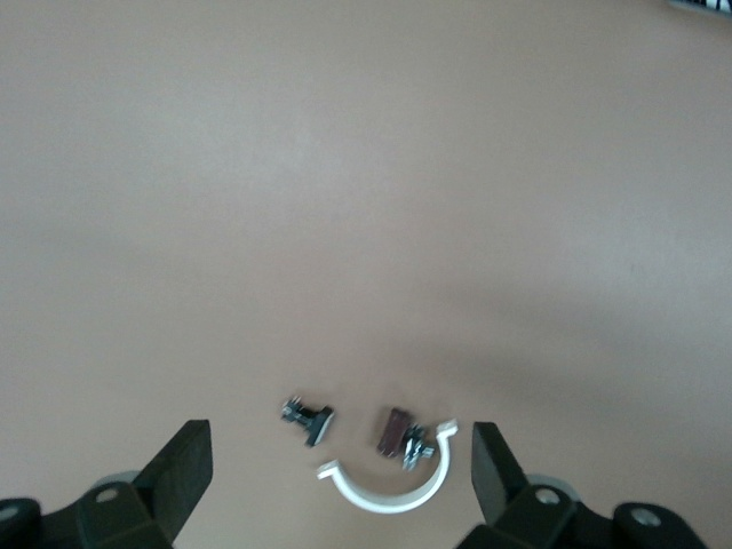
Judging by eye, the surface at column 245, row 92 is 55.9 cm from the camera.
The distance from the camera to the surface at column 71, row 253 comes out to 60.4 cm.
The surface at column 101, row 160 and the surface at column 245, row 92 sit about 21.5 cm from each other.
Measured point to point, the surface at column 333, row 236 and the surface at column 16, row 206 are 43.7 cm apart.
The 3D distance between the surface at column 71, row 253 and the surface at column 581, row 36 comes to 71.5 cm.
